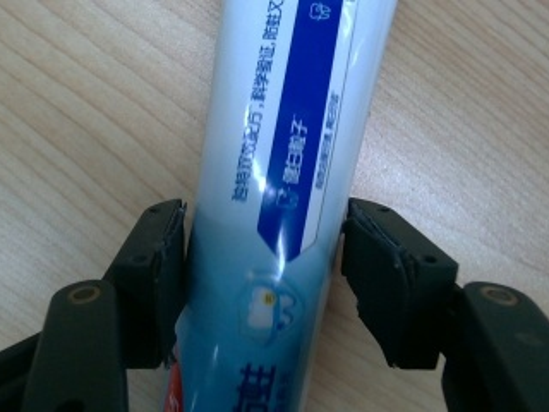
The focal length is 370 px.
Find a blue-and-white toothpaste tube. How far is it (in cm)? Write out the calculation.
Position in the image: (301, 47)
Edges: (199, 191), (343, 214)
Size in the image = sqrt((343 - 199)^2 + (214 - 191)^2) = 146 px
Actual size ≈ 3.2 cm
Distance from the camera = focal length * actual size / size in the image = 370 * 3.2 / 146 = 8.1 cm
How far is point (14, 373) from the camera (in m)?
0.06
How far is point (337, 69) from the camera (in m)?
0.09
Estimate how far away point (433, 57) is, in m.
0.11
